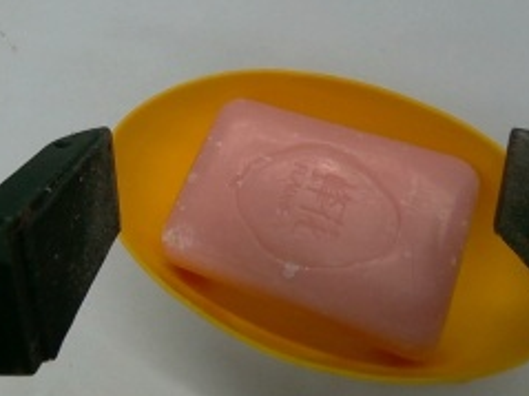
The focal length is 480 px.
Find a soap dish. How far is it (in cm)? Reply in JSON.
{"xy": [153, 138], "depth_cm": 14.8}
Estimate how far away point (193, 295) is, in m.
0.122
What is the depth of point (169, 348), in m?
0.168
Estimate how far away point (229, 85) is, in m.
0.148
